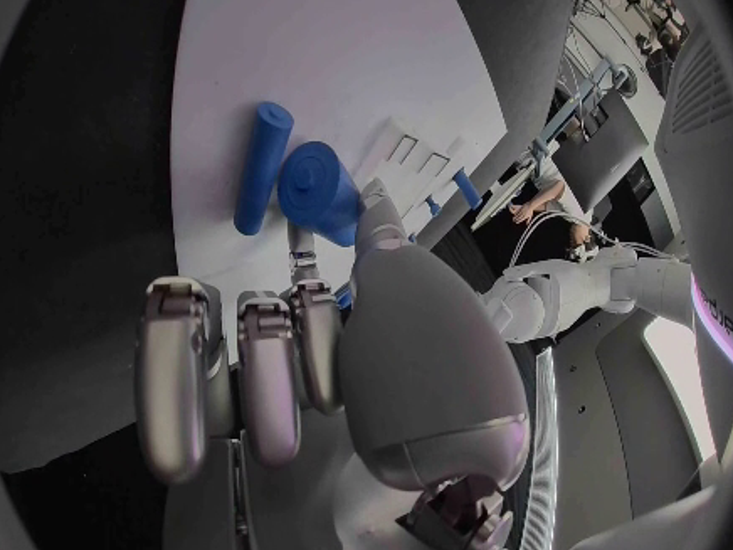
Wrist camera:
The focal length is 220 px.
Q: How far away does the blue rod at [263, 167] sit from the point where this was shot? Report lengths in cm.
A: Approximately 7.5 centimetres
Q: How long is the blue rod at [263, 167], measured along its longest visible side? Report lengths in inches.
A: Approximately 1.9 inches
